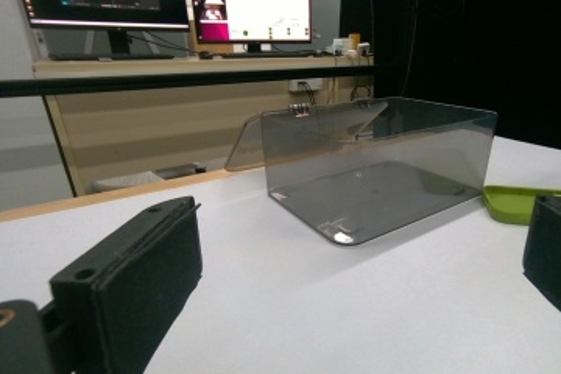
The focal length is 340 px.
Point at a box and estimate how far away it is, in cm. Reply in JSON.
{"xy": [377, 161], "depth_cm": 28.7}
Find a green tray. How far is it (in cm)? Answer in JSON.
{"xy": [508, 200], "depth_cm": 39.1}
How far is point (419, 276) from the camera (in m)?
0.27
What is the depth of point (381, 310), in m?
0.23
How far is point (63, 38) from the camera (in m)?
1.76
